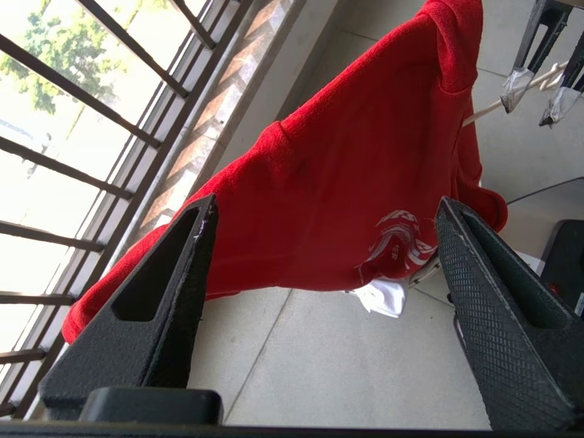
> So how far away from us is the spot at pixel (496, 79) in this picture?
Approximately 105.4 cm.
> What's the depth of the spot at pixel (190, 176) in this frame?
Approximately 91.7 cm.
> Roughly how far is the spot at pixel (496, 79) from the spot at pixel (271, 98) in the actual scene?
I'd say 60.7 cm.
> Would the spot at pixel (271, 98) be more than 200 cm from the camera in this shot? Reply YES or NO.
NO
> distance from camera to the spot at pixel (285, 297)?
Close to 108.2 cm.
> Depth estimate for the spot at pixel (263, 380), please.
Close to 104.8 cm.
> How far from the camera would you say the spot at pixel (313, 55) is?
It's about 116.1 cm away.
